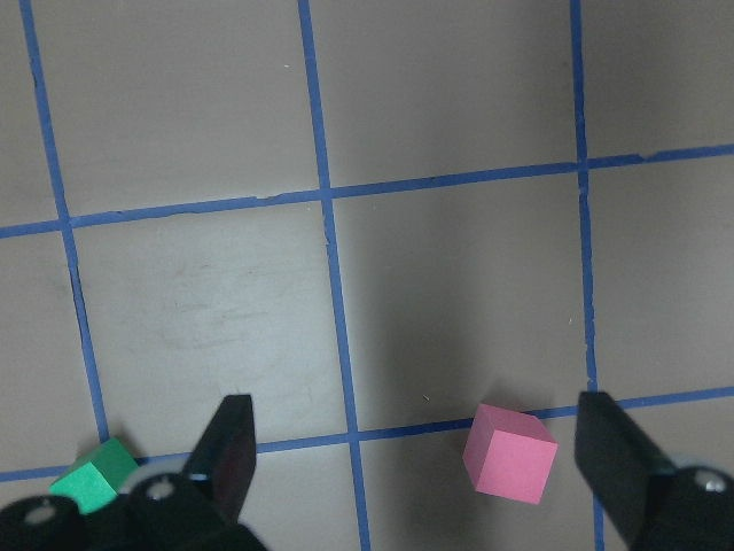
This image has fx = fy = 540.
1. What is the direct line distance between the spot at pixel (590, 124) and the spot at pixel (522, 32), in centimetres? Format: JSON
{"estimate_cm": 10.3}
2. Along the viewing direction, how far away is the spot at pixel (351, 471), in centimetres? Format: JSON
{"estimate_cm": 53.3}
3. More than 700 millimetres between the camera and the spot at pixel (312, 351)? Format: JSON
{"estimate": false}
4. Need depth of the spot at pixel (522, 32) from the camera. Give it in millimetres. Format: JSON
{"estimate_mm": 480}
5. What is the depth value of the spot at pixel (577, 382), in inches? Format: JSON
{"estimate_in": 20.8}
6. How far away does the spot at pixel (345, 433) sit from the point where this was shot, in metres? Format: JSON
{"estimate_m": 0.527}
